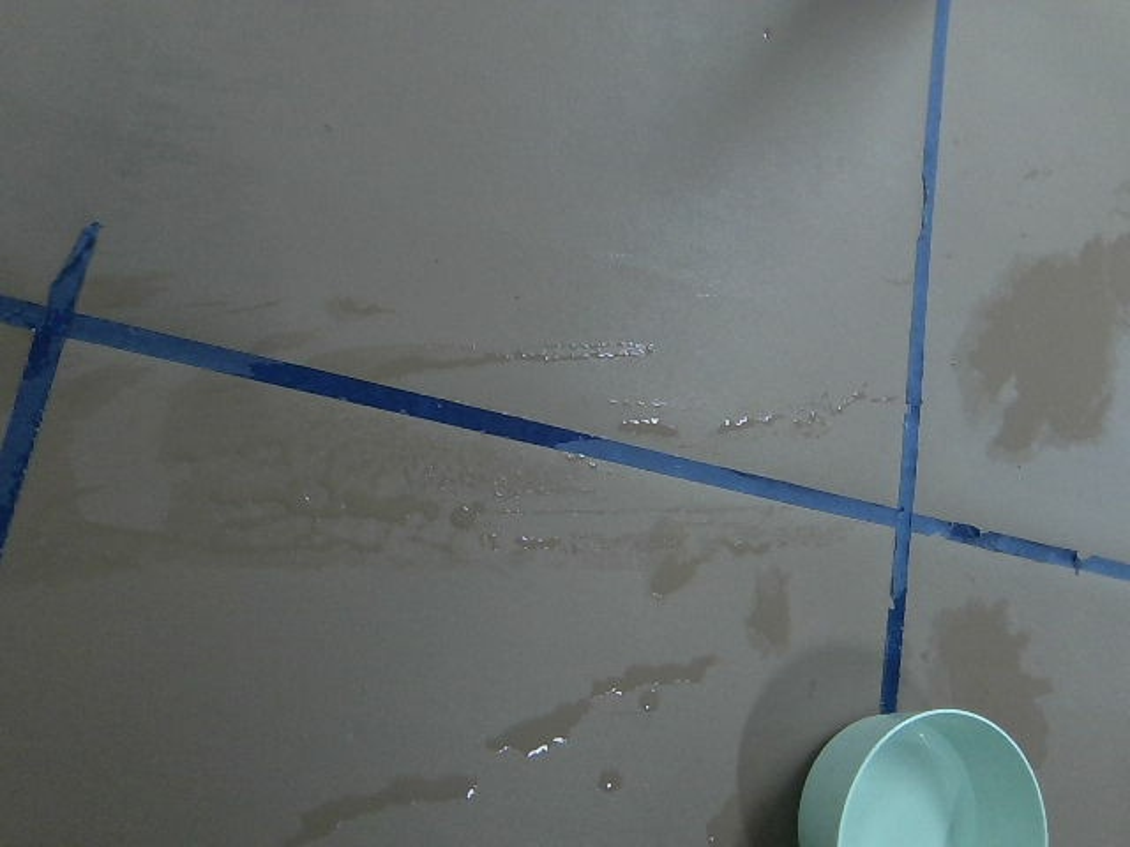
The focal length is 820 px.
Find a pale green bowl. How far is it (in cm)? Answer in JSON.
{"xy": [940, 777], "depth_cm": 40.1}
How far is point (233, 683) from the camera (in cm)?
30.8
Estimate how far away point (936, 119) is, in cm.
47.3
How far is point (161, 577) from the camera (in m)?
0.304
